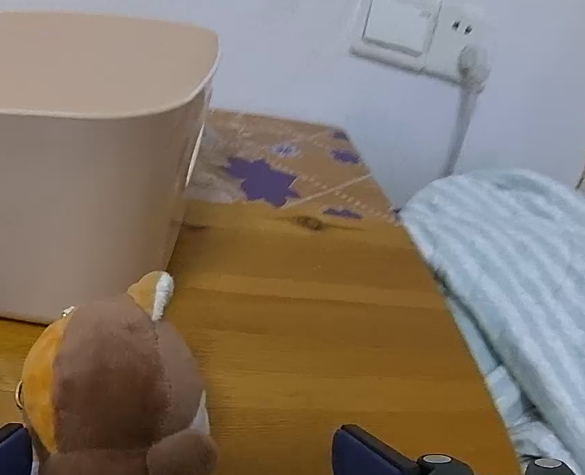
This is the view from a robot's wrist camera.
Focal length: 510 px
farther of point (473,252) and point (246,461) = Point (473,252)
distance camera to point (269,213) = 37 centimeters
point (82,263) depth from viewpoint = 20 centimeters
lens-to-point (340,400) distance = 24 centimeters
camera-to-point (421,218) distance = 44 centimeters
distance camera to point (340,22) = 50 centimeters
